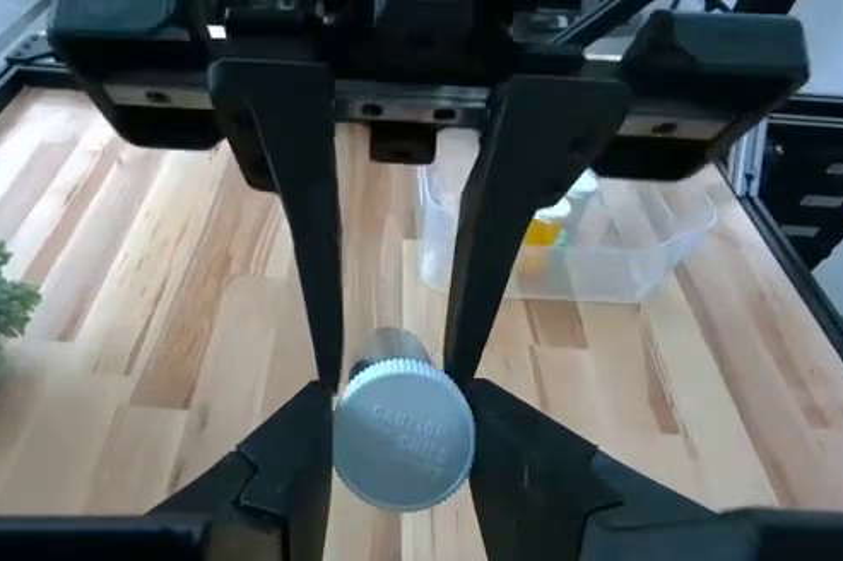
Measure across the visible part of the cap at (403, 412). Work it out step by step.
True size ≈ 2.6 cm
Edge pixels: (403, 360), (403, 510)
Apparent size = 510 − 360 = 150 px
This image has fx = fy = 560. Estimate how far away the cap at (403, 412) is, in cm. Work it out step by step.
Depth = focal length × true size / apparent size = 560 × 2.6 / 150 = 9.7 cm
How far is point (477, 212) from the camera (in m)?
0.14
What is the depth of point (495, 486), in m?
0.09
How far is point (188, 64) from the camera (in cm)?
15.0
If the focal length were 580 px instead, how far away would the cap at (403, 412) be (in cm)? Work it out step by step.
Depth = focal length × true size / apparent size = 580 × 2.6 / 150 = 10.1 cm
